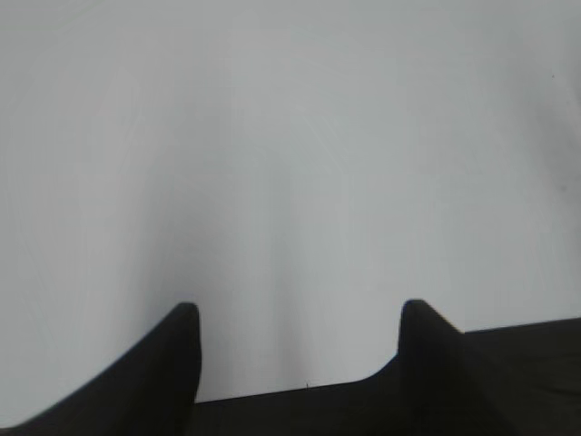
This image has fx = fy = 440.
Pixel column 483, row 326 — depth?
a. 25 centimeters b. 47 centimeters c. 13 centimeters d. 7 centimeters
Answer: a.
Looking at this photo, what's the depth of pixel column 6, row 156?
a. 20 centimeters b. 42 centimeters c. 29 centimeters d. 61 centimeters
Answer: c.
What distance separates pixel column 333, row 206 from the camera?
a. 27 centimeters b. 44 centimeters
Answer: a.
Where along the depth axis is pixel column 255, row 208, counting from the camera?
a. 27 centimeters b. 6 centimeters c. 3 centimeters d. 13 centimeters
Answer: a.
How far away does pixel column 455, row 201 sit from the point where this was shot?
a. 57 centimeters b. 28 centimeters c. 13 centimeters d. 117 centimeters
Answer: b.
Tell me the distance from the viewpoint to pixel column 123, row 198.
a. 28 centimeters b. 181 centimeters c. 52 centimeters d. 97 centimeters
Answer: a.
Estimate the camera's range to pixel column 457, row 298.
a. 12 centimeters b. 5 centimeters c. 2 centimeters d. 25 centimeters
Answer: d.
